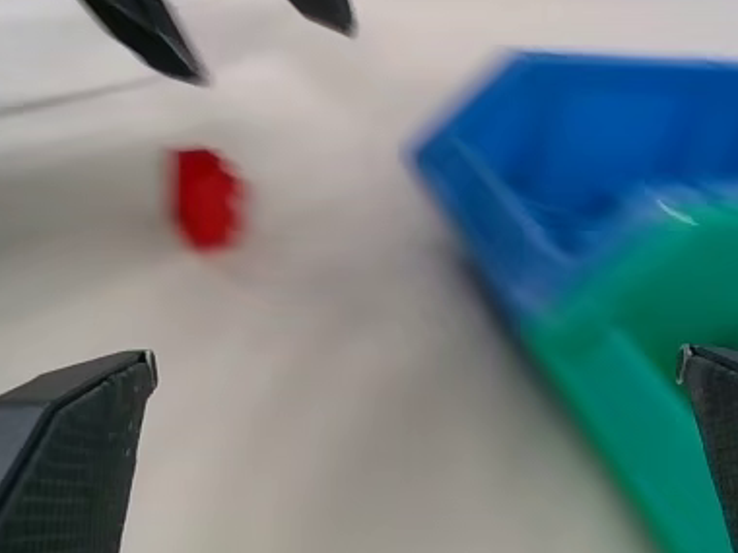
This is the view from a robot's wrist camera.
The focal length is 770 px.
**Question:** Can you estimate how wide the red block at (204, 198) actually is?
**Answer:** Approx. 0.030 m

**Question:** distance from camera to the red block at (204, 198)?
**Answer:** Approx. 0.296 m

